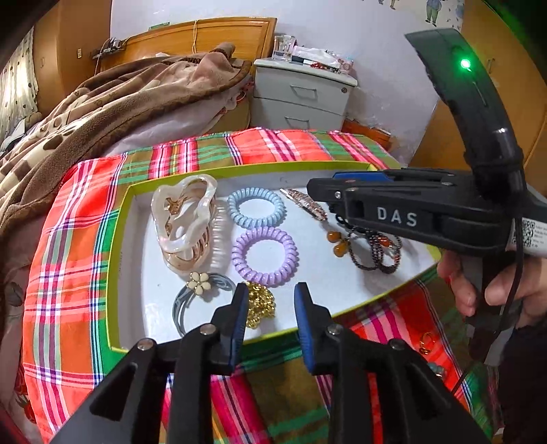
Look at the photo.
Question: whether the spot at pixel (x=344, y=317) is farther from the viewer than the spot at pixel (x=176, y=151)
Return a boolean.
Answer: false

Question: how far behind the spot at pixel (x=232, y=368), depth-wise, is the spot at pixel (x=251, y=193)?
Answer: 14.6 cm

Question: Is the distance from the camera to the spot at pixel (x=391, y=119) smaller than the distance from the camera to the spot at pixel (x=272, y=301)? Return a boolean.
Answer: false

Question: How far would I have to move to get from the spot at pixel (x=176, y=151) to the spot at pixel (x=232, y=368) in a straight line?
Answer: 28.0 cm

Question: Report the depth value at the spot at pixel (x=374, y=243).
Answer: 18.5 cm

